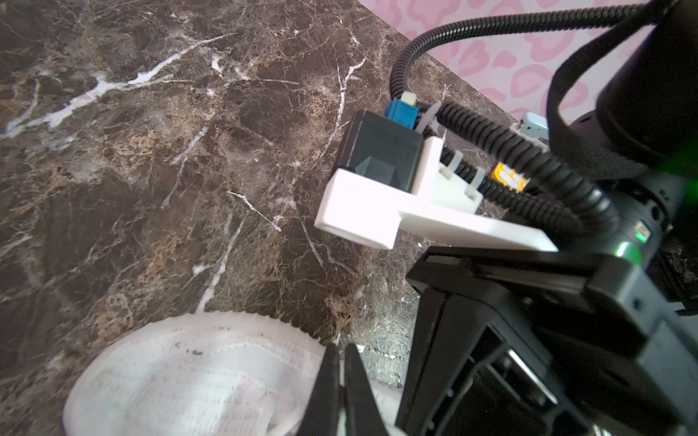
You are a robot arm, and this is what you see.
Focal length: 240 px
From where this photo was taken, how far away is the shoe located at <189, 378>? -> about 13.4 centimeters
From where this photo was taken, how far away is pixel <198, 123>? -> about 22.6 centimeters
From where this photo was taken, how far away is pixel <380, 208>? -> about 9.1 centimeters
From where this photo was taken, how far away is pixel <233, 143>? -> about 23.1 centimeters
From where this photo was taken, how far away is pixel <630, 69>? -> about 10.4 centimeters
